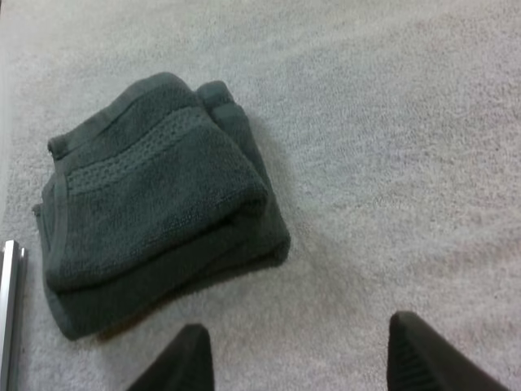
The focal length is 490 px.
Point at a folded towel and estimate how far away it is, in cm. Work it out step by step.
Location: (155, 195)
Opposite edges: (41, 236), (258, 151)
Size in pixels = √((258 - 41)² + (236 - 151)²) = 233 px
Actual size ≈ 16.1 cm
Depth = focal length · actual size / size in pixels = 490 · 16.1 / 233 = 33.9 cm
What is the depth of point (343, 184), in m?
0.35
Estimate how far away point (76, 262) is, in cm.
29.9
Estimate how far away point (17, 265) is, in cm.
35.4
